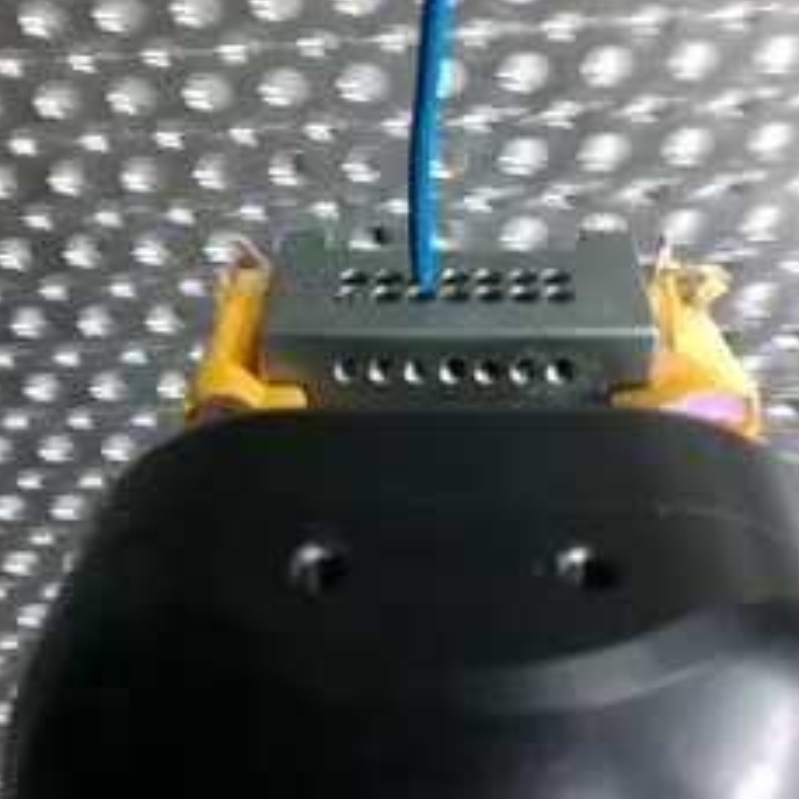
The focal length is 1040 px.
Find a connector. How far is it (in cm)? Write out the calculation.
Position in the image: (462, 305)
Opposite edges: (263, 318), (654, 322)
Size in pixels = sqrt((654 - 263)^2 + (322 - 318)^2) = 391 px
Real size ≈ 4.7 cm
Distance = focal length * real size / size in pixels = 1040 * 4.7 / 391 = 12.5 cm
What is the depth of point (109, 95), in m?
0.270
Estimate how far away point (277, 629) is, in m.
0.070
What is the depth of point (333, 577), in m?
0.077
